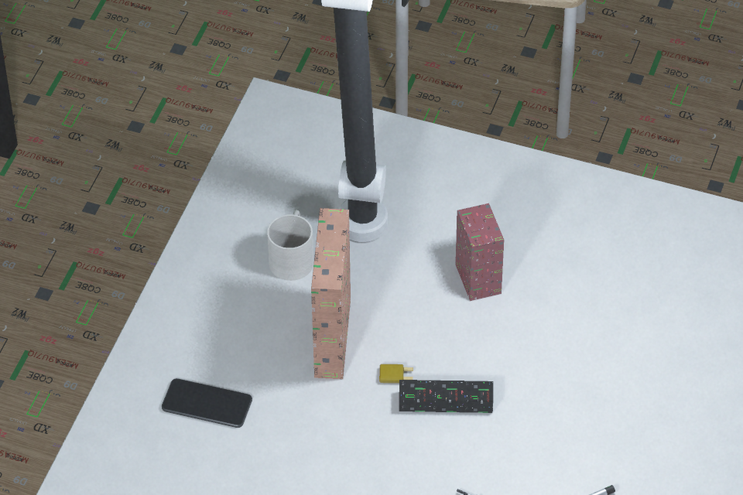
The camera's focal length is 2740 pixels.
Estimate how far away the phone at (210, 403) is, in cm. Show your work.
Real size: about 15.8 cm
Edge pixels: (166, 393), (248, 412)
Size in the image = sqrt((248 - 166)^2 + (412 - 393)^2) = 84 px
Depth = focal length * real size / size in the image = 2740 * 15.8 / 84 = 515.4 cm
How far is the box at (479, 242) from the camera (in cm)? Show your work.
Real size: about 18.7 cm
Edge pixels: (478, 299), (480, 205)
Size in the image = sqrt((480 - 478)^2 + (299 - 205)^2) = 94 px
Depth = focal length * real size / size in the image = 2740 * 18.7 / 94 = 545.1 cm
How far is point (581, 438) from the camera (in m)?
5.023
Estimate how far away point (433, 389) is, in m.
5.050
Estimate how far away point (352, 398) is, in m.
5.084
